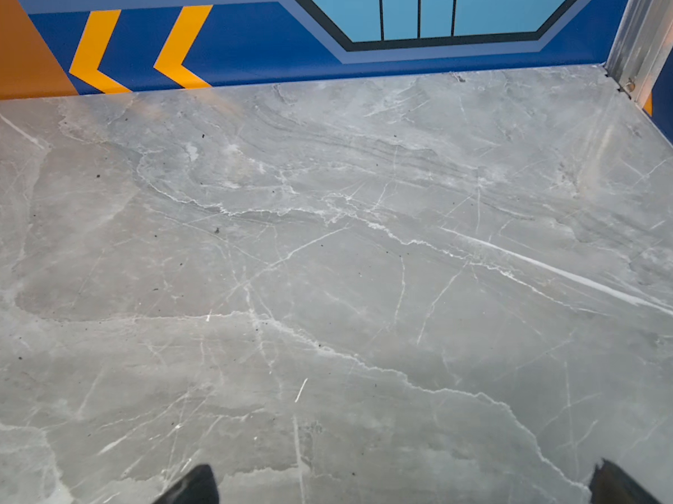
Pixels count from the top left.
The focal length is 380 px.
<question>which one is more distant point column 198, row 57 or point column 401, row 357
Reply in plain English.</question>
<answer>Ranking point column 198, row 57 and point column 401, row 357 by depth, the farther comes out as point column 198, row 57.</answer>
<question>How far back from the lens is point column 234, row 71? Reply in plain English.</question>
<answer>The estimated depth of point column 234, row 71 from the camera is 0.429 m.</answer>
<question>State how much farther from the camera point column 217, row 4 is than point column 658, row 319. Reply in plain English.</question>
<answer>With point column 658, row 319 set to zero depth, point column 217, row 4 sits at 0.210 m.</answer>
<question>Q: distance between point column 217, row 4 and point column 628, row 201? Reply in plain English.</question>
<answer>A straight line from point column 217, row 4 to point column 628, row 201 would be 0.391 m long.</answer>
